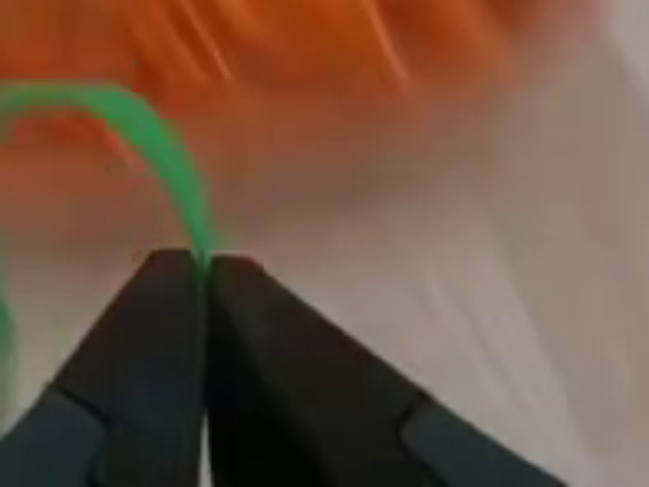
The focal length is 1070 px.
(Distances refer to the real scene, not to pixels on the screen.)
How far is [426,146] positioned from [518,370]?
0.054 metres

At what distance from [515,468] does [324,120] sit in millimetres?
154

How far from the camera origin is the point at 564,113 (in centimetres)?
26.4

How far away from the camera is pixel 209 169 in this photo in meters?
0.234

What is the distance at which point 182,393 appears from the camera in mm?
75

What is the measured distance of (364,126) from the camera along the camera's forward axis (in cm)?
22.0

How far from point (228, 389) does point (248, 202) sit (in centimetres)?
16.1

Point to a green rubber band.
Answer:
(146, 139)

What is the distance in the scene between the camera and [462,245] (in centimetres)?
25.0

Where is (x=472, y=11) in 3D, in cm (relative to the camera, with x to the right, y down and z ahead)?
(2.9, -4.7, 22.2)

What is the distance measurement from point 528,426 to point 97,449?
0.599 feet

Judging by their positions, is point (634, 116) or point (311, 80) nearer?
point (311, 80)

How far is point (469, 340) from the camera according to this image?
0.243m

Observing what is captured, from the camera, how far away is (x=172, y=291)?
9.5 cm

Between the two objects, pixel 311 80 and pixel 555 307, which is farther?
pixel 555 307

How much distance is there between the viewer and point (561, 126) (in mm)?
262

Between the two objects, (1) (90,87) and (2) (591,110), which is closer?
(1) (90,87)

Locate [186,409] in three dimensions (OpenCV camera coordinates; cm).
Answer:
(-0.9, 1.1, 7.3)
